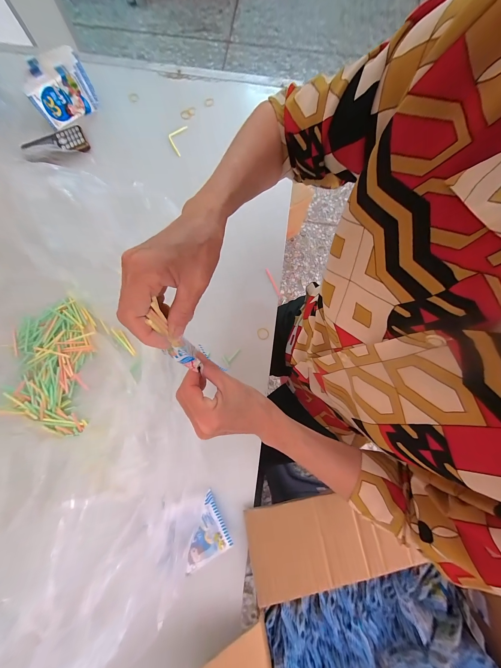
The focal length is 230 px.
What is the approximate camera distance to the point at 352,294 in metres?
0.255

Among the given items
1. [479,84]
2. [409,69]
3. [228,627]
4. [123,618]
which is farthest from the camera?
[228,627]

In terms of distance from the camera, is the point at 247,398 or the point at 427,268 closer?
the point at 427,268

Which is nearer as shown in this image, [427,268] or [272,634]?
[427,268]

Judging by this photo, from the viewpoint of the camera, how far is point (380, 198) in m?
0.201

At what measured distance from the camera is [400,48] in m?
0.177

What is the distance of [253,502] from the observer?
1.186 ft

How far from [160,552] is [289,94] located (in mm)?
594

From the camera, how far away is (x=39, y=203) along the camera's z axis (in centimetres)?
34.3

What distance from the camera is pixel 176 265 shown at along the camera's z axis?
184 mm

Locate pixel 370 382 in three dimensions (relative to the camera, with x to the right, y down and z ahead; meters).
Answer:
(0.128, 0.052, 0.245)

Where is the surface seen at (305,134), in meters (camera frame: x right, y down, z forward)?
(0.061, -0.222, 0.255)

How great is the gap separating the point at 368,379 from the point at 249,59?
2.770 meters

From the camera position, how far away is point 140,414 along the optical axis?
346mm

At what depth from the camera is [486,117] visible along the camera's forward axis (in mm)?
144

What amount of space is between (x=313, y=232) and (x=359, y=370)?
3.860 ft

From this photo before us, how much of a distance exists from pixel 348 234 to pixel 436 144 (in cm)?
8.6

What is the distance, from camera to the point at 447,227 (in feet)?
0.582

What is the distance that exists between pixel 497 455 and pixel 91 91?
855mm

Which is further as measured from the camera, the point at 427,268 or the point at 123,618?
the point at 123,618

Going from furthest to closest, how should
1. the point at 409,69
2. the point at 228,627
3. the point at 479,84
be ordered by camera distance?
the point at 228,627
the point at 409,69
the point at 479,84

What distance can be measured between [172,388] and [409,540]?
1.137 feet

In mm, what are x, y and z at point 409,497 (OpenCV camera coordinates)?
(169, 173, 244)
